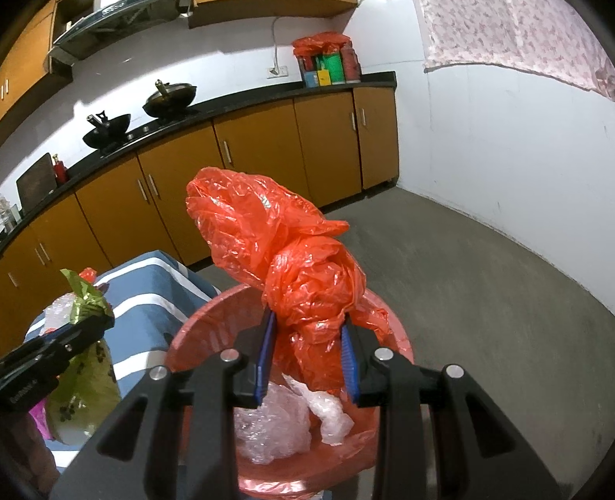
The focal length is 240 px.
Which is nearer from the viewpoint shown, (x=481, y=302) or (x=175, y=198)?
(x=481, y=302)

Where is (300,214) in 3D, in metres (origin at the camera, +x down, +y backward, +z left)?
(-0.017, -0.112, 0.003)

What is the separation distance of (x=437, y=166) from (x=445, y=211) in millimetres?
287

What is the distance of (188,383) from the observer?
6.3 cm

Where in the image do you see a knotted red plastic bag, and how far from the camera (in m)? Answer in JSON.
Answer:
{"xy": [293, 262], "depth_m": 0.102}

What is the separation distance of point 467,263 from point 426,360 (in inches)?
21.54

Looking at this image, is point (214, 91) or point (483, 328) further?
point (214, 91)

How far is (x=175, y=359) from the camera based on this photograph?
0.762ft

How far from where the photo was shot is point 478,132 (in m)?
0.909

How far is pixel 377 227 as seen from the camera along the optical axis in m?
1.266

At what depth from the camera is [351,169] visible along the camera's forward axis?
138.0 centimetres

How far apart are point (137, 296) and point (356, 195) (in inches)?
57.82

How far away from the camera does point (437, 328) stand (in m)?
0.705

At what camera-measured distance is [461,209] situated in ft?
4.037

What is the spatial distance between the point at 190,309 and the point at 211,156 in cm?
81.1

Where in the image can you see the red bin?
(390, 332)

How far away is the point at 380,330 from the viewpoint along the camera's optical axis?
0.404 ft

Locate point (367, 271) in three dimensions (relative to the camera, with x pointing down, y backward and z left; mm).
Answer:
(92, -1018, -261)

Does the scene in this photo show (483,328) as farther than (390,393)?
Yes
